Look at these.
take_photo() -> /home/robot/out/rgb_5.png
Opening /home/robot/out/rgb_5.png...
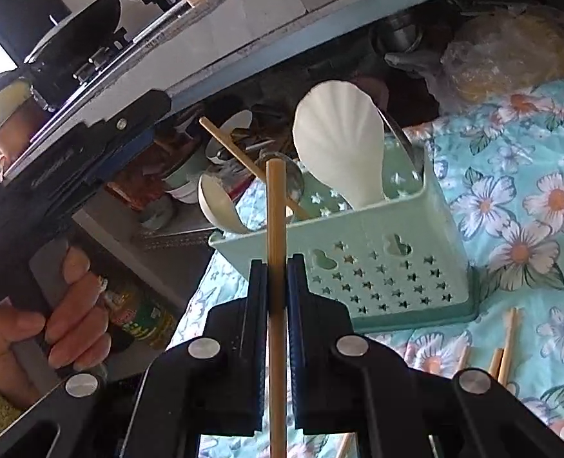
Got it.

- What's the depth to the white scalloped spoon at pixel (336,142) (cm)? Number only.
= 27.2
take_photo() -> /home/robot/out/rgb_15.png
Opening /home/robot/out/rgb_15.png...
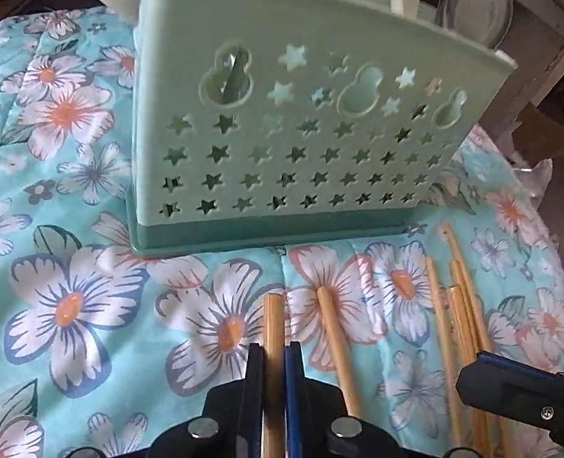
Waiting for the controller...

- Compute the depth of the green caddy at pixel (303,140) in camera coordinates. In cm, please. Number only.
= 16.9
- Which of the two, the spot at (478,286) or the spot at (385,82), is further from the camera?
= spot at (478,286)
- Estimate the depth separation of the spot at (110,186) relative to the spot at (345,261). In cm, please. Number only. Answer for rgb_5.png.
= 83.1
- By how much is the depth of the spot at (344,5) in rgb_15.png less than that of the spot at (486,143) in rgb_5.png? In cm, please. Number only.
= 27.6
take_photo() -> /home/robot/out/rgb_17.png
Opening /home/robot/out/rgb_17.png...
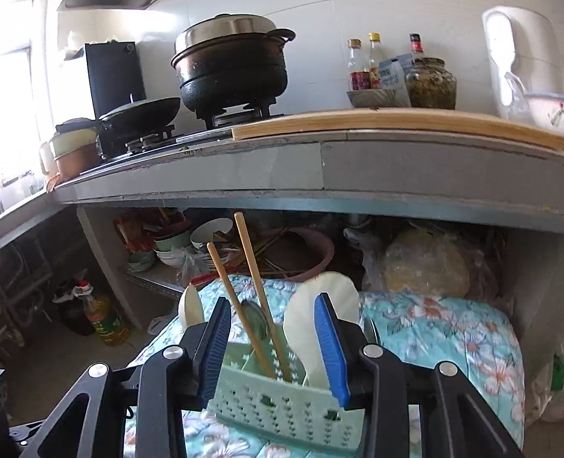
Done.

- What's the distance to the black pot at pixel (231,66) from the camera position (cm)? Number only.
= 46.6
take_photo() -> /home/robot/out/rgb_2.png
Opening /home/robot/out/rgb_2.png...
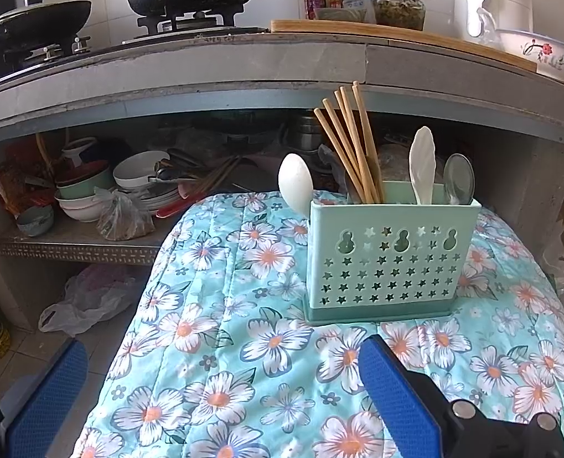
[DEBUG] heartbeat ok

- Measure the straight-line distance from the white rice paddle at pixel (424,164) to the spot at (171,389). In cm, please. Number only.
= 34.5
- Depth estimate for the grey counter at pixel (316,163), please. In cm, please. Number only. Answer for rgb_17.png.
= 29.5
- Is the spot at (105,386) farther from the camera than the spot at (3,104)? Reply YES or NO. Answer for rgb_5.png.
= NO
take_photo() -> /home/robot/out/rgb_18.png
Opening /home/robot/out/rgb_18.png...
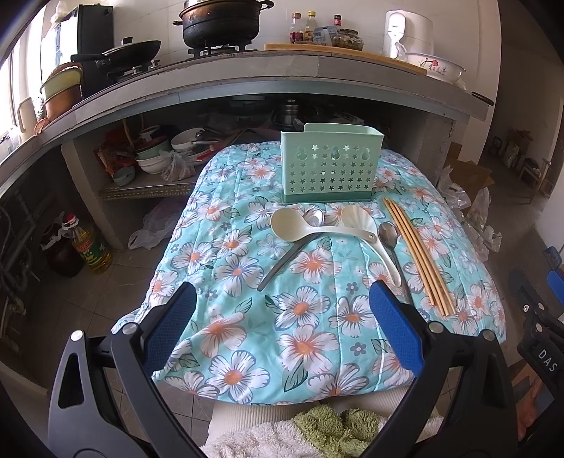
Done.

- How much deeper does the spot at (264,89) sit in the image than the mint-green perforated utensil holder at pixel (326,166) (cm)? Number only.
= 10.8
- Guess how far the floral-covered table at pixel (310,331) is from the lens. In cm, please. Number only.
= 23.4
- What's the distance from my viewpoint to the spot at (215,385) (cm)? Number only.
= 18.3
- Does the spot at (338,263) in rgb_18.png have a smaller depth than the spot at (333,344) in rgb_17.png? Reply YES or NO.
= NO
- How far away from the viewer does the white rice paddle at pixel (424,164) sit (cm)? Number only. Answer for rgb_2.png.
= 33.9
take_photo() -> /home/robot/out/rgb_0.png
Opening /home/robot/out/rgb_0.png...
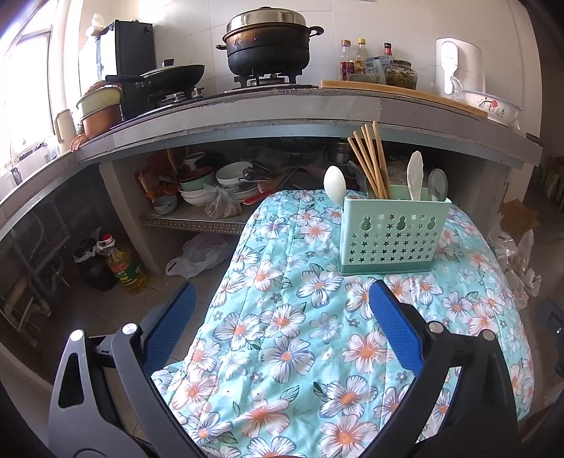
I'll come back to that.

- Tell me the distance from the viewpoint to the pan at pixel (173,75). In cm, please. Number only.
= 56.9
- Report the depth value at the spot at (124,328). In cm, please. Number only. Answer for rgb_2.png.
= 92.6
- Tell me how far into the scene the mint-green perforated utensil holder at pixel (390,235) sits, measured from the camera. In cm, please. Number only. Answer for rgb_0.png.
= 31.3
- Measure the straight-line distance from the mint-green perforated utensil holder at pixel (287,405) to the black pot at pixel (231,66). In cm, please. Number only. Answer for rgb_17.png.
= 57.9
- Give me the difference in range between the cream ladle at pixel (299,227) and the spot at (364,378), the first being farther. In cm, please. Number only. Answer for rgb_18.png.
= 17.9
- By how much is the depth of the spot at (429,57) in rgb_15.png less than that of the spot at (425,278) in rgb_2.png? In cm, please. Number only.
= 20.4
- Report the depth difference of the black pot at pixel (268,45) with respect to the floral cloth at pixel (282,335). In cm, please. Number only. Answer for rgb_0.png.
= 18.6
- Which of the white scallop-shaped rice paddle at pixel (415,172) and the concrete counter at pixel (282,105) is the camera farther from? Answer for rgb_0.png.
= concrete counter
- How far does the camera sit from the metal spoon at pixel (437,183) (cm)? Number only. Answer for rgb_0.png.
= 29.2
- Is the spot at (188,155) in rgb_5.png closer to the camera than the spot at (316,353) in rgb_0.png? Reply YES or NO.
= NO
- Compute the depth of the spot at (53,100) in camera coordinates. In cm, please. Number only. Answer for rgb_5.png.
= 98.7
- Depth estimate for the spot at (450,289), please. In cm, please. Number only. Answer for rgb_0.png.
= 28.5
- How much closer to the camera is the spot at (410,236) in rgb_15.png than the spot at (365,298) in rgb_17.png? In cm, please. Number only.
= 16.1
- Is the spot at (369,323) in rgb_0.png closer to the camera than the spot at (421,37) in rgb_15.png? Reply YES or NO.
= NO
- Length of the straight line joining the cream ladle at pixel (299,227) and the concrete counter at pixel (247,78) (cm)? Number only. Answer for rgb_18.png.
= 37.9
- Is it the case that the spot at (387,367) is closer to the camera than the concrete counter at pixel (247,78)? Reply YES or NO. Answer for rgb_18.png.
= YES
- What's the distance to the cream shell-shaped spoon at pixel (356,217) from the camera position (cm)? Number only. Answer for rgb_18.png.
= 37.7
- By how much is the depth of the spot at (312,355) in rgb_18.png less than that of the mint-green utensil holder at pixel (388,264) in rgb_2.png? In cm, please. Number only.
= 13.3
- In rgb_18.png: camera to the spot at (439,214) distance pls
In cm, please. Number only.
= 36.7
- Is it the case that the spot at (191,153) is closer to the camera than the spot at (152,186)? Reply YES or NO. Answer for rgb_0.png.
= NO
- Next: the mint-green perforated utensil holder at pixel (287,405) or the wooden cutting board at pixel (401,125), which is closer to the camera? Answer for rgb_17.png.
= mint-green perforated utensil holder
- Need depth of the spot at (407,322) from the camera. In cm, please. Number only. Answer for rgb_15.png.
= 21.4
